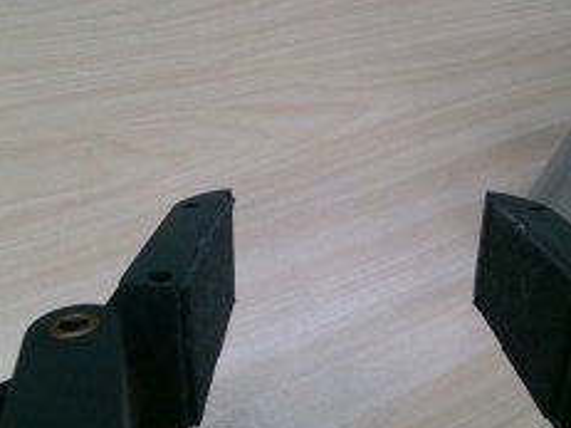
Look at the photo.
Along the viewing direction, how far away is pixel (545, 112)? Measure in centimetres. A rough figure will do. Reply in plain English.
Pixel (545, 112) has a depth from the camera of 28 cm.
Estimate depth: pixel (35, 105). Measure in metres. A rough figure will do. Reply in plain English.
The camera sees pixel (35, 105) at a depth of 0.24 m.
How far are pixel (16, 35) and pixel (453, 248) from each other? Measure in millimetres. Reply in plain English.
Going straight from pixel (16, 35) to pixel (453, 248) covers 232 mm.
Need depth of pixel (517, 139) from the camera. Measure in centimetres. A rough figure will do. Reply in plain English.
Along the camera's viewing axis, pixel (517, 139) is 26 cm out.
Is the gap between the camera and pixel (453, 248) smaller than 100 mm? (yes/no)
no
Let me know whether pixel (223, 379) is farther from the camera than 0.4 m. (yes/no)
no
